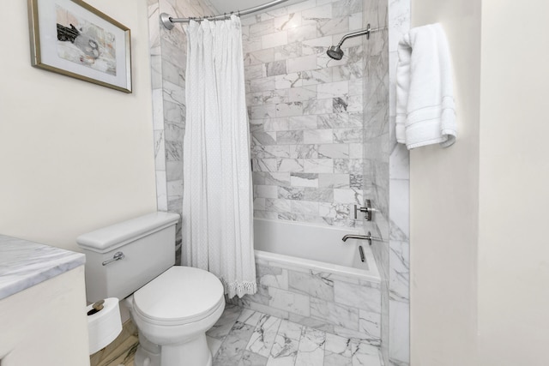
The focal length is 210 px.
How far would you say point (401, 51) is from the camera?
847mm

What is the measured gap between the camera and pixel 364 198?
1.92 meters

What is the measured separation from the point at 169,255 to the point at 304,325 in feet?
3.46

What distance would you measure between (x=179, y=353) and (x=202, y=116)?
1.39m

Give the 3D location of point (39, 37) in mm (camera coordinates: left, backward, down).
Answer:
(1065, -938, -660)

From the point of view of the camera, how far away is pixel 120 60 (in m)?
1.28

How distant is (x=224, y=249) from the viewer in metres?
1.45

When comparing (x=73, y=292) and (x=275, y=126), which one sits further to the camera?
(x=275, y=126)

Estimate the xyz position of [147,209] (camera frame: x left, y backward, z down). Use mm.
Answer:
(907, -1477, 189)

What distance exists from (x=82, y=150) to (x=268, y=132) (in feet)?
5.14

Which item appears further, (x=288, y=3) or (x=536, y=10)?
(x=288, y=3)

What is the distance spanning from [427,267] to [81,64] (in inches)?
76.2

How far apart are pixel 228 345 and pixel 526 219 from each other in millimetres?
1540

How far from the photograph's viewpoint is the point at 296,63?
2107 mm

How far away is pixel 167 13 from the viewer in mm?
1479

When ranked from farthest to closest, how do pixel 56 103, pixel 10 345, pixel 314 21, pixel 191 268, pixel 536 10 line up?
pixel 314 21 → pixel 191 268 → pixel 56 103 → pixel 536 10 → pixel 10 345

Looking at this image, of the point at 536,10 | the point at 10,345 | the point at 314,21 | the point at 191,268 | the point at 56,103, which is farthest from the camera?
the point at 314,21

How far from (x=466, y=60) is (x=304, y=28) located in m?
1.87

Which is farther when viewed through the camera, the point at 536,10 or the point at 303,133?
the point at 303,133

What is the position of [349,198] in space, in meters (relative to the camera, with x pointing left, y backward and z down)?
(-0.74, -2.04, 0.15)

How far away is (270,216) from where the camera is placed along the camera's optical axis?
93.8 inches

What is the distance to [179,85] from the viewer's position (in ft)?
5.33

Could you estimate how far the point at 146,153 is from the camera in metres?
1.47
